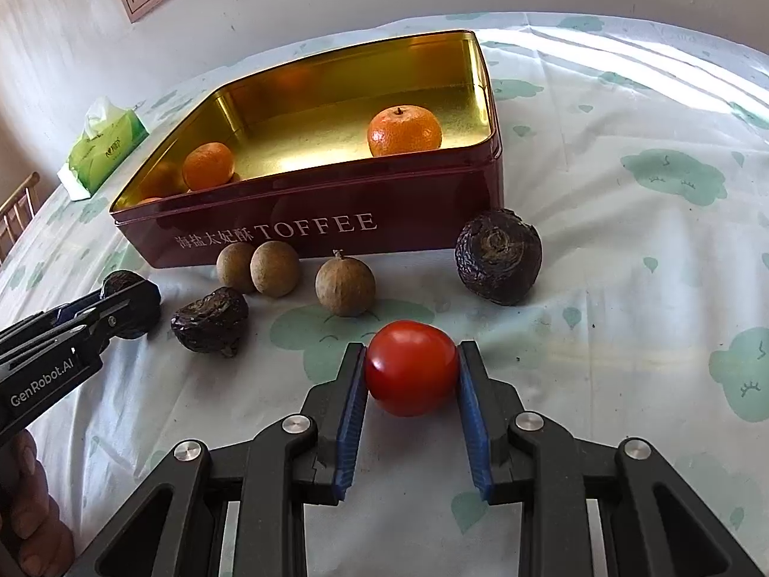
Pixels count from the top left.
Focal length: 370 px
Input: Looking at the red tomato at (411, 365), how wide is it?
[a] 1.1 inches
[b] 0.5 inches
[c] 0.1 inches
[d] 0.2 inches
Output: a
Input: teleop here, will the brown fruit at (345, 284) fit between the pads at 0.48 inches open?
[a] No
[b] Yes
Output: a
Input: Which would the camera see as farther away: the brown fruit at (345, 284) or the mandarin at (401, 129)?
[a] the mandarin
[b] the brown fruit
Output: a
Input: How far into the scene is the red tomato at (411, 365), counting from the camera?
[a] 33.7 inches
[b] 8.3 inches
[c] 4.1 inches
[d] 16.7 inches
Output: c
